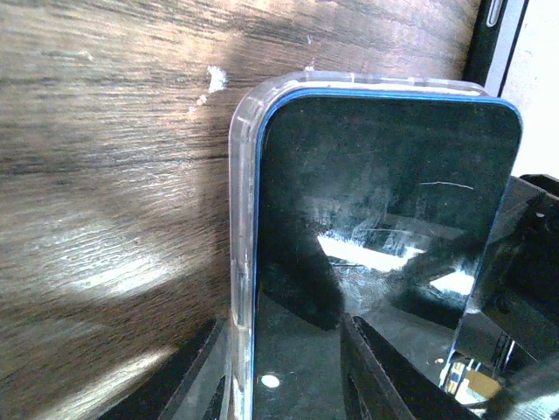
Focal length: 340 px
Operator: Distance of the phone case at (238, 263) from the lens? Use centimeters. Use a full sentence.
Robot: From the lens, the phone case at (238, 263) is about 8.8 centimeters away.
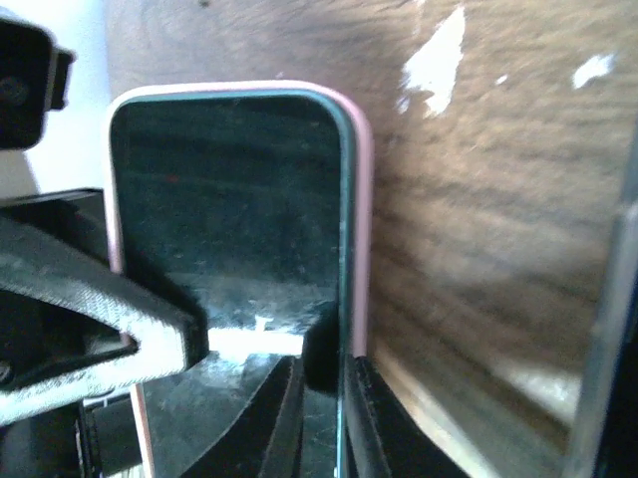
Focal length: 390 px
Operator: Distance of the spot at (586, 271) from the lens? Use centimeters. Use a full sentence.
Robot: From the lens, the spot at (586, 271) is about 6.2 centimeters away.
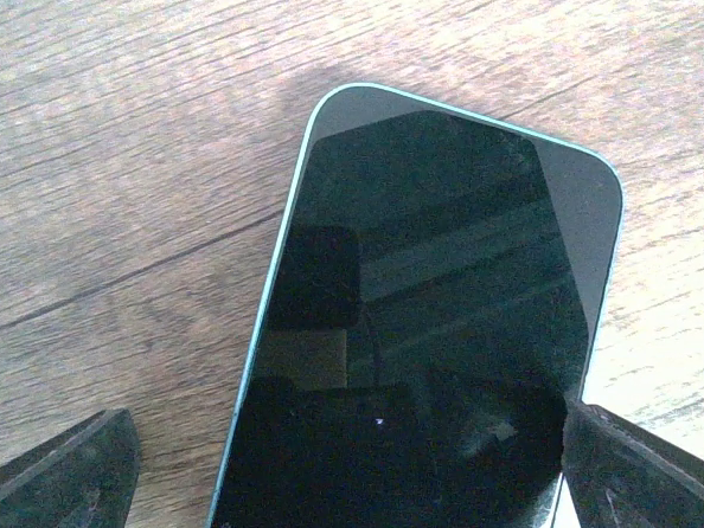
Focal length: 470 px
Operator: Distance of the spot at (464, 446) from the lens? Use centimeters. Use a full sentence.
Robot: From the lens, the spot at (464, 446) is about 9.9 centimeters away.
